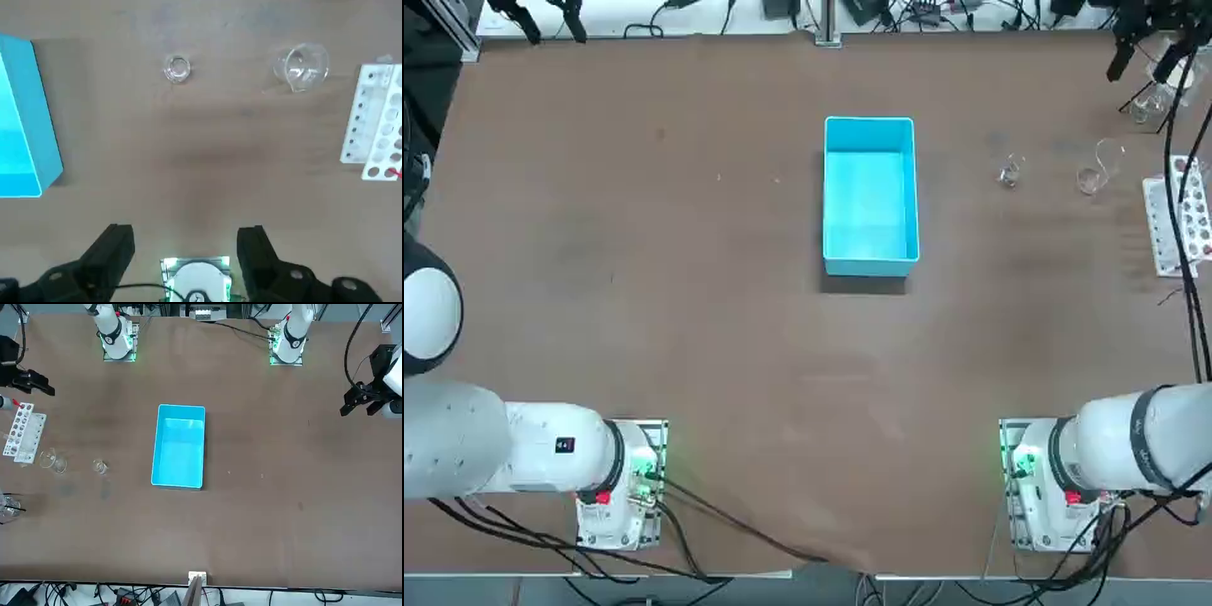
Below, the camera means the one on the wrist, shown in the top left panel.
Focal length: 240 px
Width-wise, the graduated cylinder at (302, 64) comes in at 10.8 centimetres.
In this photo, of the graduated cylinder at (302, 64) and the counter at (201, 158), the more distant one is the counter.
